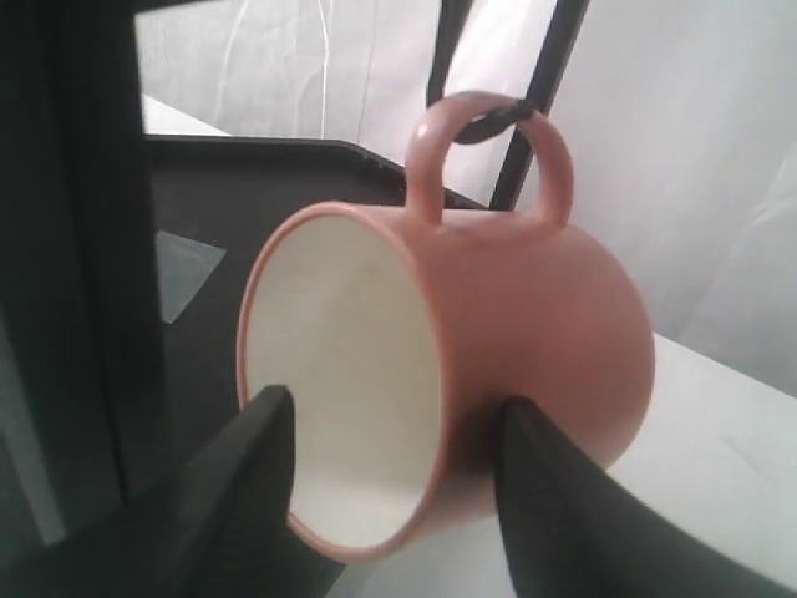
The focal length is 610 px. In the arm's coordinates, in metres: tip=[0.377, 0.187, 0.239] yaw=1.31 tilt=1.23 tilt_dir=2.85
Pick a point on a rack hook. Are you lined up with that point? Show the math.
Rack hook: pixel (492, 118)
Spot straight below the gripper: (376, 526)
Error right in the picture ≈ 0.016 m
Error up in the picture ≈ 0.056 m
Picture right, in the arm's axes = (cos(yaw), sin(yaw)) = (cos(1.31), sin(1.31)) = (0.258, 0.966)
Picture up, in the arm's axes = (-sin(yaw), cos(yaw)) = (-0.966, 0.258)
Move = error right × picture right + error up × picture up = 0.016 × (0.258, 0.966) + 0.056 × (-0.966, 0.258) = (-0.050, 0.030) m
New position = tip + move = (0.377, 0.187) + (-0.050, 0.030) = (0.327, 0.217) m
Length of the move = √((-0.050)² + 0.030²) = 0.058 m
Lined up (within 0.02 m)? 0.058 ≥ 0.02, so no
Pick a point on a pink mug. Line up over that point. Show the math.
Pink mug: pixel (536, 323)
Spot straight below the gripper: (376, 526)
Error right in the picture ≈ 0.029 m
Error up in the picture ≈ 0.023 m
Picture right, in the arm's axes = (cos(yaw), sin(yaw)) = (cos(1.31), sin(1.31)) = (0.258, 0.966)
Picture up, in the arm's axes = (-sin(yaw), cos(yaw)) = (-0.966, 0.258)
Move = error right × picture right + error up × picture up = 0.029 × (0.258, 0.966) + 0.023 × (-0.966, 0.258) = (-0.015, 0.034) m
New position = tip + move = (0.377, 0.187) + (-0.015, 0.034) = (0.362, 0.221) m
Length of the move = √((-0.015)² + 0.034²) = 0.037 m
Lined up before the move (within 0.02 m)? 0.037 ≥ 0.02, so no
